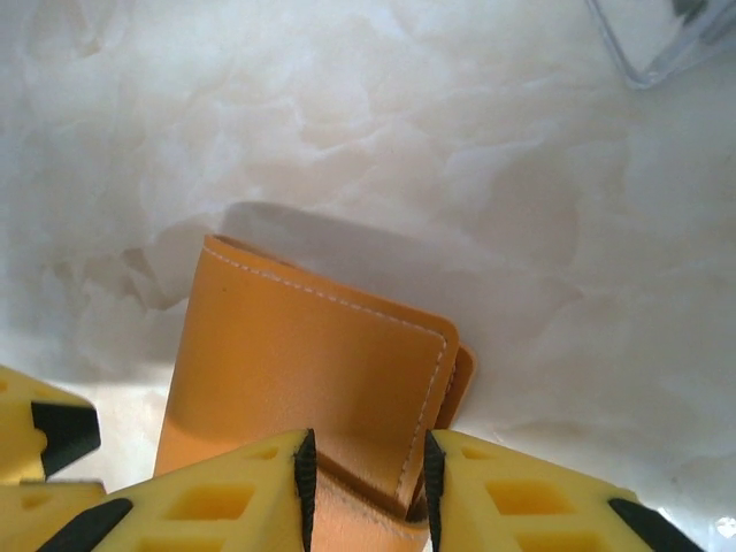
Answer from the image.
Query: Give me the range from the camera to point (418, 353). Tell me briefly.
Result: Depth: 0.097 meters.
Query: Quick one: depth of point (288, 223)? Tell me briefly.
Result: Its depth is about 0.124 meters.
Query: Does point (445, 366) fall at a range of less than 0.04 meters from the camera? (yes/no)
Result: No
Query: Estimate the extra distance from the camera to point (140, 150) compared with point (421, 184). Tell me briefly.
Result: Roughly 0.032 meters farther from the camera.
